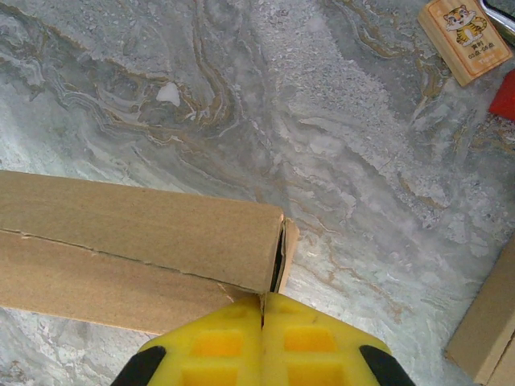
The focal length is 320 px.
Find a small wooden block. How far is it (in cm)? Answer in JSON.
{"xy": [472, 48], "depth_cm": 20.3}
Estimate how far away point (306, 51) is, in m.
0.237
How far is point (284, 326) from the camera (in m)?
0.072
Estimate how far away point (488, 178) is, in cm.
21.3
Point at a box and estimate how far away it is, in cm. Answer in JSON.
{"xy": [142, 259], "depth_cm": 9.0}
